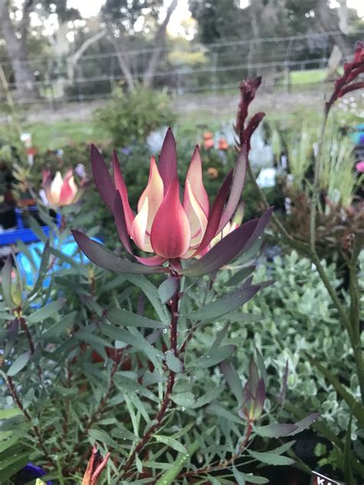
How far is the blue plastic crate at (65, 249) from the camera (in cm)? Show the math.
Endpoints: (26, 284), (100, 239)
True span ≈ 21.1 cm
Apparent span = √((100 - 26)² + (284 - 239)²) = 87 px
Focal length ≈ 460 px
Depth = focal length · true span / apparent span = 460 · 21.1 / 87 = 111.6 cm
